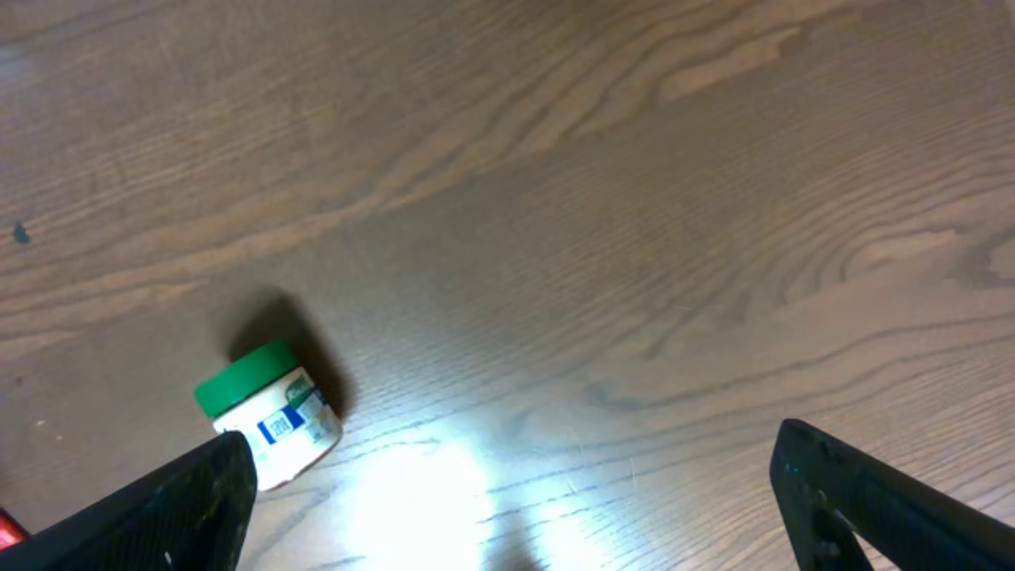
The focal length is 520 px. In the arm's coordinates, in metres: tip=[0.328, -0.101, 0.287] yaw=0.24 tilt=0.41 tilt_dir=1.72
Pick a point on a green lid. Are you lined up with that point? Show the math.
Green lid: pixel (256, 371)
Where the gripper would land: (489, 320)
Offset right in the picture ≈ -0.152 m
Offset up in the picture ≈ -0.029 m
Picture right, in the arm's axes = (cos(yaw), sin(yaw)) = (cos(0.24), sin(0.24)) = (0.971, 0.238)
Picture up, in the arm's axes = (-sin(yaw), cos(yaw)) = (-0.238, 0.971)
Move = offset right · picture right + offset up · picture up = -0.152 · (0.971, 0.238) + (-0.029) · (-0.238, 0.971) = (-0.141, -0.064) m
Goal = tip + move = (0.328, -0.101) + (-0.141, -0.064) = (0.187, -0.165) m
Length of the move = √((-0.141)² + (-0.064)²) = 0.155 m
Lined up (within 0.02 m)? 0.155 ≥ 0.02, so no
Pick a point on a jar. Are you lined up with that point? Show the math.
Jar: pixel (262, 402)
Where the gripper would land: (489, 320)
Offset right in the picture ≈ -0.143 m
Offset up in the picture ≈ -0.045 m
Picture right, in the arm's axes = (cos(yaw), sin(yaw)) = (cos(0.24), sin(0.24)) = (0.971, 0.238)
Picture up, in the arm's axes = (-sin(yaw), cos(yaw)) = (-0.238, 0.971)
Move = offset right · picture right + offset up · picture up = -0.143 · (0.971, 0.238) + (-0.045) · (-0.238, 0.971) = (-0.128, -0.078) m
Goal = tip + move = (0.328, -0.101) + (-0.128, -0.078) = (0.200, -0.179) m
Length of the move = √((-0.128)² + (-0.078)²) = 0.150 m
Lined up (within 0.02 m)? 0.150 ≥ 0.02, so no
